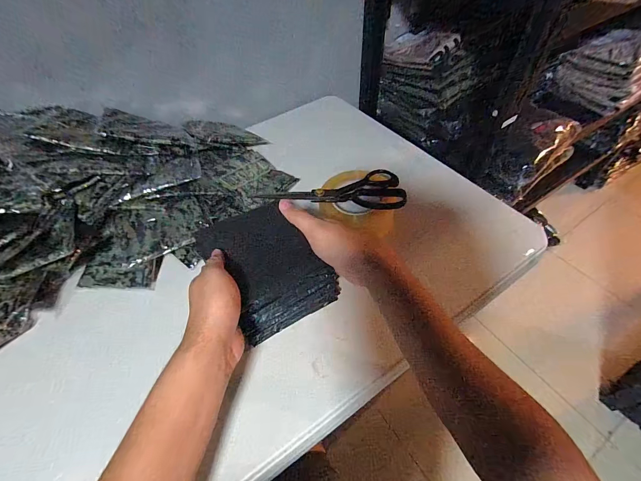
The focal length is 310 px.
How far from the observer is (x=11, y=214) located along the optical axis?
0.419m

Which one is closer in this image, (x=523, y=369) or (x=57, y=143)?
(x=57, y=143)

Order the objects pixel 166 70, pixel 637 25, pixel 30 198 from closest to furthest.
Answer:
pixel 30 198
pixel 166 70
pixel 637 25

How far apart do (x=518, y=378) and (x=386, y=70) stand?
1.089m

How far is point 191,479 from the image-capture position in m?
0.249

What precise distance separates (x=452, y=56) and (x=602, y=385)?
3.697 ft

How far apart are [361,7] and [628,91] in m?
0.758

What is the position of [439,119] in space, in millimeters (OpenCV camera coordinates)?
(295, -298, 772)

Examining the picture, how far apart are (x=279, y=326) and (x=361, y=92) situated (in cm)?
70.9

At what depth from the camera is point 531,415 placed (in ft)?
0.949

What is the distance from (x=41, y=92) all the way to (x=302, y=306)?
553 millimetres

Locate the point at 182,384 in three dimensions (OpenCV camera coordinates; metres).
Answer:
(-0.113, 0.118, 0.257)

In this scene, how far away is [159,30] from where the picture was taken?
1.697 feet

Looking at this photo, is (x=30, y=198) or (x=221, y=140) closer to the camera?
(x=30, y=198)

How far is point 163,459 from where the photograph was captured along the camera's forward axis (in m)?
0.235

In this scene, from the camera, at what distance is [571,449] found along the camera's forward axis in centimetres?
27.3

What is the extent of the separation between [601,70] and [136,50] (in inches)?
44.47

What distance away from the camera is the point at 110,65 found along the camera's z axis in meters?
0.519

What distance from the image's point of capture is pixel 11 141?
426mm

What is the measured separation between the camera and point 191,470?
24.9cm

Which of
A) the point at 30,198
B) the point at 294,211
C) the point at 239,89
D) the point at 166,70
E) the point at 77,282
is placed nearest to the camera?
the point at 294,211

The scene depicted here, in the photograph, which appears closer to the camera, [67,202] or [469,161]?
[67,202]

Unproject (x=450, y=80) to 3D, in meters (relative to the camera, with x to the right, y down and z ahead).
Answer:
(0.305, -0.375, 0.733)
